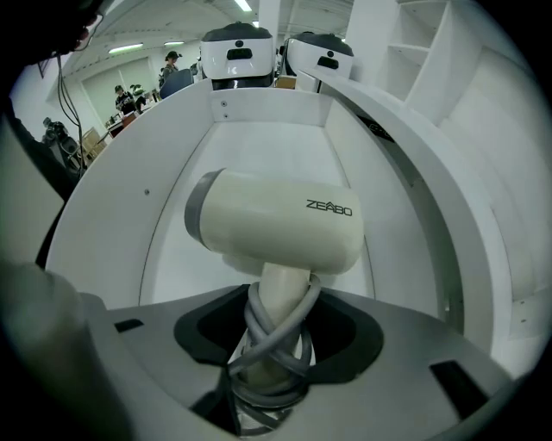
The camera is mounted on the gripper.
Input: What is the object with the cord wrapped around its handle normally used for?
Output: Drying hair
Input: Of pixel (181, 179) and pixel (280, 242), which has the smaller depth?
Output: Pixel (280, 242).
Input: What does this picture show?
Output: A fisheye view of a cream ZEABO hair dryer with its grey cord wrapped around the handle, in front of a white drawer or tray, with people and equipment in a bright room behind.
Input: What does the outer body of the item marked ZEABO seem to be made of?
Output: Plastic
